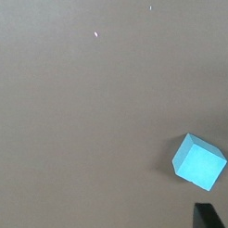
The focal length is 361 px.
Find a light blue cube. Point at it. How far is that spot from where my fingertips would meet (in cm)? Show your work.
Where the fingertips would meet: at (87, 221), depth ≈ 16.4 cm
Light blue cube: at (198, 162), depth ≈ 57.8 cm
Forward = object depth - fingertip depth = 57.8 - 16.4 = 41.4 cm
Right of the fingertips ≈ 15.3 cm
Down from the fingertips ≈ 6.2 cm
Straight-line distance = √(forward² + right² + down²) = √(41.4² + 15.3² + 6.2²) = 44.6 cm
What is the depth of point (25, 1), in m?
0.600
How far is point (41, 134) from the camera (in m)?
0.635
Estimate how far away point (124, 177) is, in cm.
64.2
